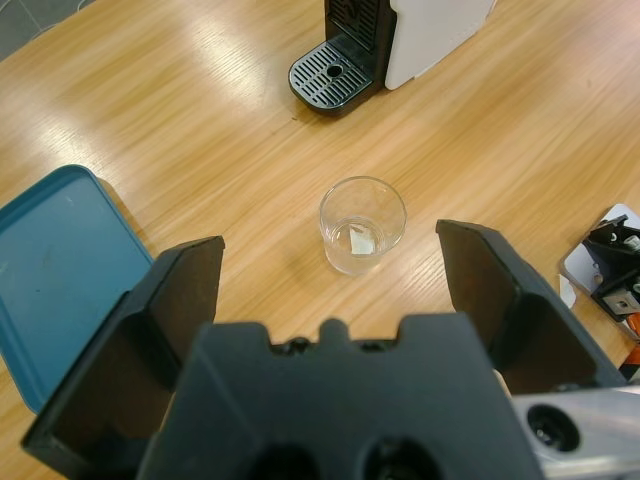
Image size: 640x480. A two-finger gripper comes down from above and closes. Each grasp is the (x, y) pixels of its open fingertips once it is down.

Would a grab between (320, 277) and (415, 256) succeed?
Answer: No

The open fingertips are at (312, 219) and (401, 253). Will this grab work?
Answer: Yes

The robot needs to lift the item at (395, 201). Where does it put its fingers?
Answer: [[312, 212], [409, 238]]

